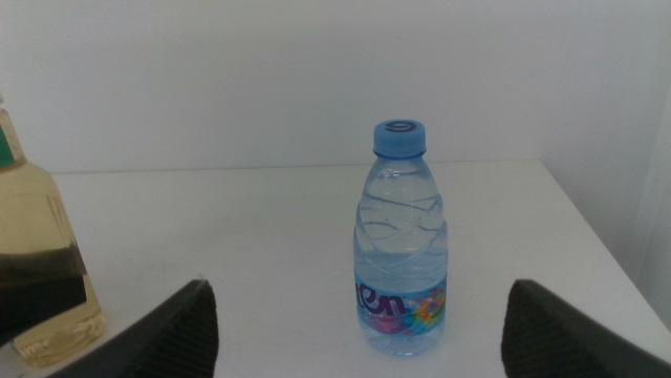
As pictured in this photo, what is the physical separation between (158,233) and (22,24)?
1.057 ft

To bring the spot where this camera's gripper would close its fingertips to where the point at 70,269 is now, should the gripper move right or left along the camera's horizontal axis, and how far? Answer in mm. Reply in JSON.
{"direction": "left", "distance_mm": 183}

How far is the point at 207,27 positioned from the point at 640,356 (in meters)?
0.572

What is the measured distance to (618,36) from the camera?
0.543 m

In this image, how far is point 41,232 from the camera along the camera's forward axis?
0.306 m

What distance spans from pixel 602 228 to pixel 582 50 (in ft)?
0.837

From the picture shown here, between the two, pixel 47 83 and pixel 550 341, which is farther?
pixel 47 83

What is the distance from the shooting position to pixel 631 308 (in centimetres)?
36.4

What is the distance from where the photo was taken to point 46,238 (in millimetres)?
309

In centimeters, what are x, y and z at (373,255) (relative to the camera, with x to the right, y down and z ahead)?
(2.9, 4.1, 30.6)

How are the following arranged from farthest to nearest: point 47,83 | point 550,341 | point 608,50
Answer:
point 47,83 > point 608,50 > point 550,341

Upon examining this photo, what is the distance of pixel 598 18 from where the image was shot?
1.756 feet

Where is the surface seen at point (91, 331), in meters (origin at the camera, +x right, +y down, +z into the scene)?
(-0.177, 0.104, 0.356)

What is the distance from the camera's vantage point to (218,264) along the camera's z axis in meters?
0.451

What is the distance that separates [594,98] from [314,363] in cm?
47.5

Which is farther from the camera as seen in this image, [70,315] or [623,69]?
[623,69]

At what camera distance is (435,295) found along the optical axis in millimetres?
316

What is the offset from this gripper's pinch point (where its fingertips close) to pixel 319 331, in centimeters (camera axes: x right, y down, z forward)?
(-1.5, 7.4, 24.3)

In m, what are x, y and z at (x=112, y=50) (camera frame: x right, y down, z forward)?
(-0.267, -0.174, 0.588)

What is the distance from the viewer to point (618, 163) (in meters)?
0.615

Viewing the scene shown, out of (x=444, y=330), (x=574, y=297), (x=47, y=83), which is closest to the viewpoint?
(x=444, y=330)

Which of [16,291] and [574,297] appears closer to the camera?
[16,291]

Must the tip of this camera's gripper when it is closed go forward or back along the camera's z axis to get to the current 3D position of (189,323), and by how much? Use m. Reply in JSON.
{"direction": "back", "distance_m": 0.019}

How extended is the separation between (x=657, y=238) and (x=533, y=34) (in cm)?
30.8

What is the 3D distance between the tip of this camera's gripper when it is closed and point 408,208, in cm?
18.2

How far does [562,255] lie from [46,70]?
0.634 metres

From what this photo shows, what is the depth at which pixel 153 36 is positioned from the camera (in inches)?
22.70
